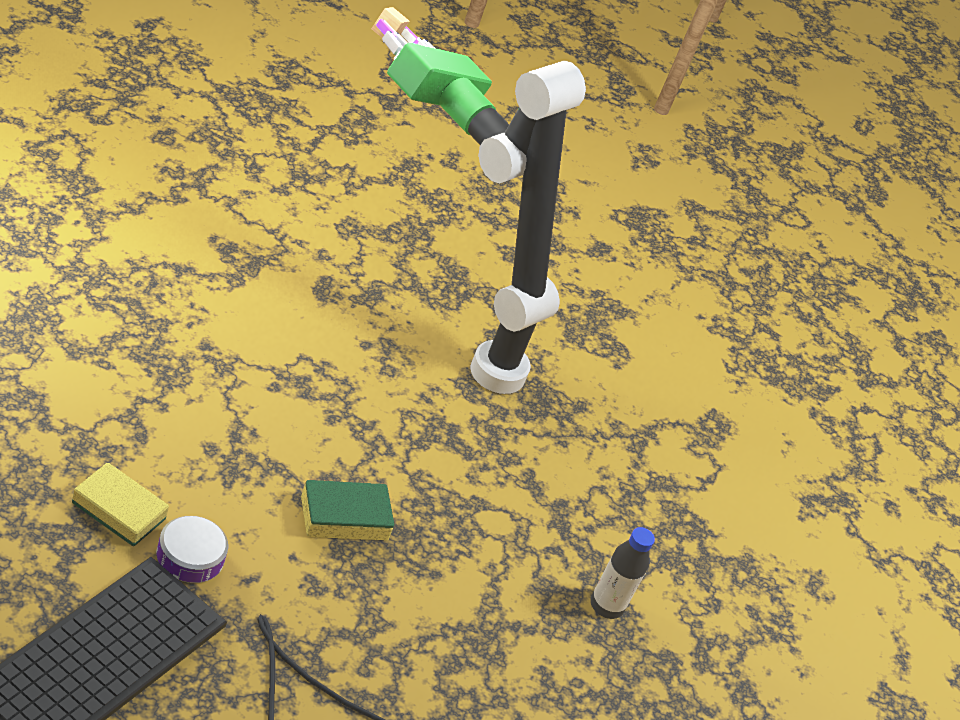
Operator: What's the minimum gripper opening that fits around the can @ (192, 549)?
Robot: Approx. 0.08 m.
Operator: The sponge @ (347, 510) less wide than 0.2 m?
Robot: Yes.
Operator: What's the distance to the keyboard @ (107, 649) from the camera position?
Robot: Approx. 2.15 m.
